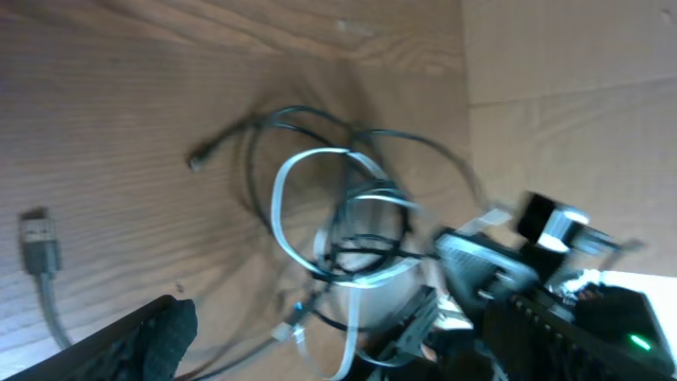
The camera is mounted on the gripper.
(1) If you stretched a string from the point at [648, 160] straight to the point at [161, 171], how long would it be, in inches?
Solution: 34.4 in
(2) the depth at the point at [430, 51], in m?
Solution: 0.648 m
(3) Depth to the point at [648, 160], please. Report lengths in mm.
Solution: 688 mm
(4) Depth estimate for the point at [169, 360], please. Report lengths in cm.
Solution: 8.3 cm
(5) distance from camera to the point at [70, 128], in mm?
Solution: 201 mm
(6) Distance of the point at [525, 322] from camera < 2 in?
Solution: No
